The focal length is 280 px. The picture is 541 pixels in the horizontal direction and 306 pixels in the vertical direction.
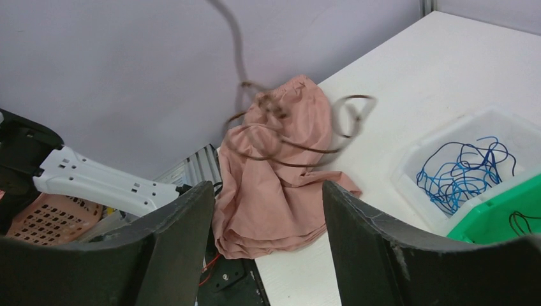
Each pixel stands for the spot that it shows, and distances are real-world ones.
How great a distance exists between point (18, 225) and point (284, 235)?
0.65 meters

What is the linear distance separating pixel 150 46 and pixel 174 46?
4.9 cm

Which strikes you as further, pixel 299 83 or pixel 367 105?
pixel 299 83

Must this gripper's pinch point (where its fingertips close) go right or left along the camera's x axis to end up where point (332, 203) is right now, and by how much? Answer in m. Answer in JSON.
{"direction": "right", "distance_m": 0.029}

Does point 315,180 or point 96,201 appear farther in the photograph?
point 315,180

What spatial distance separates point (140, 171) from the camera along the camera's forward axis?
2.516ft

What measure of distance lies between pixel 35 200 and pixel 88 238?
166mm

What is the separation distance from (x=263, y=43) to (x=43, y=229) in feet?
2.41

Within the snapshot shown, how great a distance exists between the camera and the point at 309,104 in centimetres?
66.9

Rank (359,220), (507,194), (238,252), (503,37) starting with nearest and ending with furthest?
(359,220) < (507,194) < (238,252) < (503,37)

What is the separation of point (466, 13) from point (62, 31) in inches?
35.62

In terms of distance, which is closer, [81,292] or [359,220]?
[81,292]

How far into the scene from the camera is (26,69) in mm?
540

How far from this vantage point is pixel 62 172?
0.39 meters

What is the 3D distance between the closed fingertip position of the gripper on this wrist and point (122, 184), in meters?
0.35

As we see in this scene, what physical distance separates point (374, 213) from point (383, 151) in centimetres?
46.6

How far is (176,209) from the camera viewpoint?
10.1 centimetres

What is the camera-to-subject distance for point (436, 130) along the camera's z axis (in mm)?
506

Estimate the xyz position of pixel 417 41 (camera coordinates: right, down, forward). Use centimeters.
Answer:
(37.0, -28.0, 68.3)

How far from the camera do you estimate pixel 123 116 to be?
661 mm

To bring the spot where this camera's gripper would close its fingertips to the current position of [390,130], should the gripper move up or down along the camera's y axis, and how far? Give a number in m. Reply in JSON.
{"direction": "up", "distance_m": 0.064}

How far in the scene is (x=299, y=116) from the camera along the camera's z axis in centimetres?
65.4

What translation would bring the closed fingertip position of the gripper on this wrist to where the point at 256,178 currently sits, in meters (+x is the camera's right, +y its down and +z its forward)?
(-0.025, 0.033, 0.407)

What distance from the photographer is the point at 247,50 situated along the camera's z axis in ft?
2.21

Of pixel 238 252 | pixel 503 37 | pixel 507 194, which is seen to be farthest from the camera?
pixel 503 37

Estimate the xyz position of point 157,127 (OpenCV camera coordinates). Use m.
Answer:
(-0.287, -0.068, 0.710)

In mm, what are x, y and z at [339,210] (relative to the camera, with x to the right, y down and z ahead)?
(28, 22, 109)
